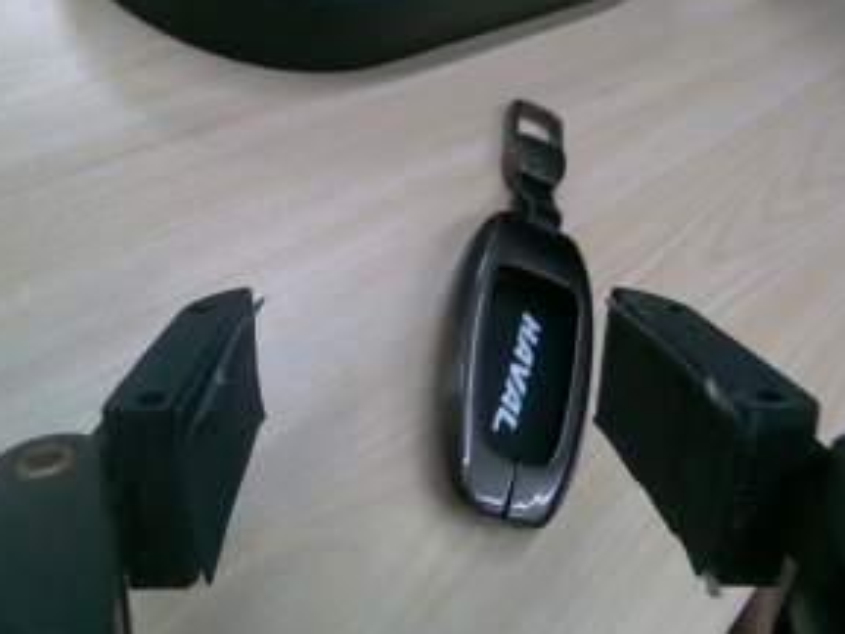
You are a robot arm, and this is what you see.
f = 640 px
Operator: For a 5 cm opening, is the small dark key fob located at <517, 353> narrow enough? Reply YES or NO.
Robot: YES
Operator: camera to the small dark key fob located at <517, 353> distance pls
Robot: Somewhere near 16.3 cm.
